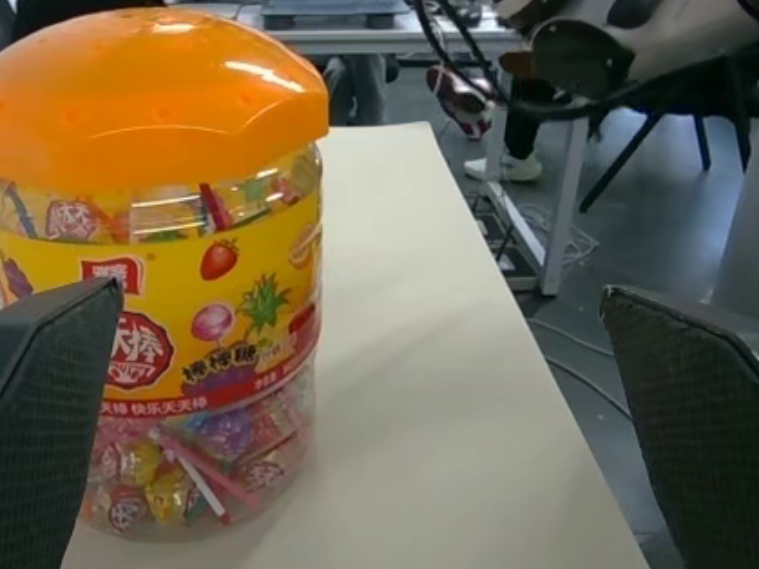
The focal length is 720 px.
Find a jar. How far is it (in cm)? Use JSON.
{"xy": [140, 149], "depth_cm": 20.8}
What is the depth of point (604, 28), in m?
0.407
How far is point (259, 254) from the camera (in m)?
0.241
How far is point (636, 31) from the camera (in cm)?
40.3
